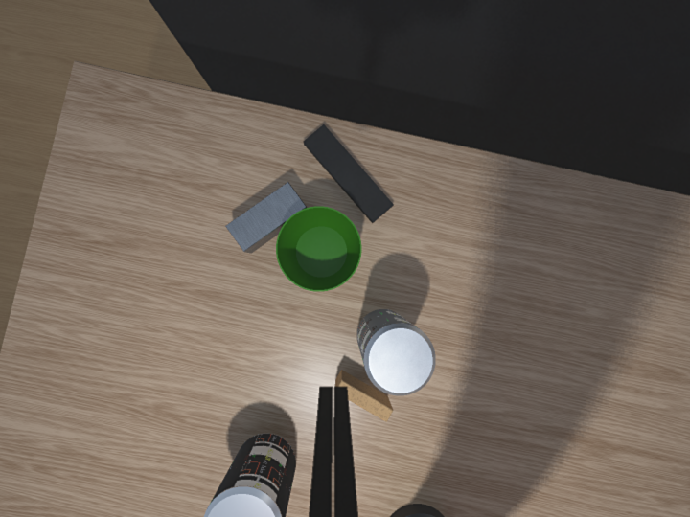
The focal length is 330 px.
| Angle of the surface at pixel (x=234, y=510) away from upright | 90 deg |
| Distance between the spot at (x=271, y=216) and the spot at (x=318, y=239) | 6.5 cm |
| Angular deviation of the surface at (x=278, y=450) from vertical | 0 deg |
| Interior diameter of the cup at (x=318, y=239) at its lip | 8.9 cm |
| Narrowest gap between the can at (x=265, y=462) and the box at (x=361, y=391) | 9.4 cm |
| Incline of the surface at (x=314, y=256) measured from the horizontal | 0 deg |
